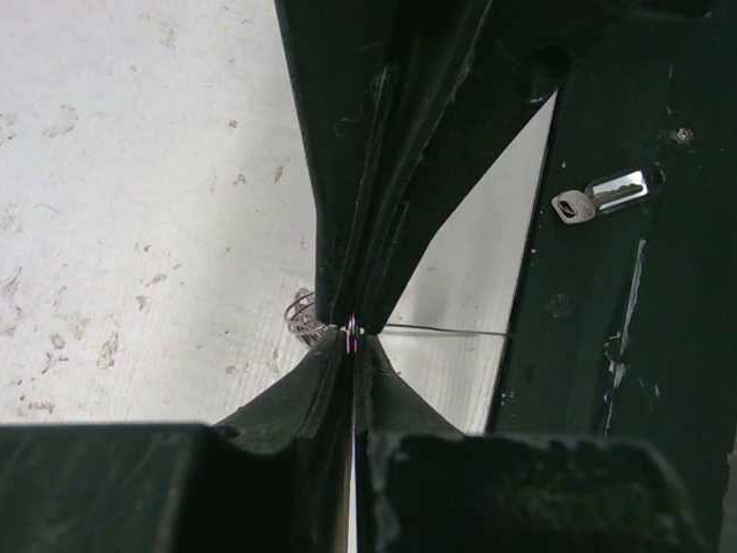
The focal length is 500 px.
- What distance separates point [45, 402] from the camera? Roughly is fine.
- About 29cm.
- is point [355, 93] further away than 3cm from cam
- Yes.
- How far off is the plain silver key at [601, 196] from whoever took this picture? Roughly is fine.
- About 30cm.
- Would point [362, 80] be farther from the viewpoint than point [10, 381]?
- No.
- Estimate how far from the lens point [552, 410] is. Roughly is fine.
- About 28cm.
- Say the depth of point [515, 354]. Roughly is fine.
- About 29cm.
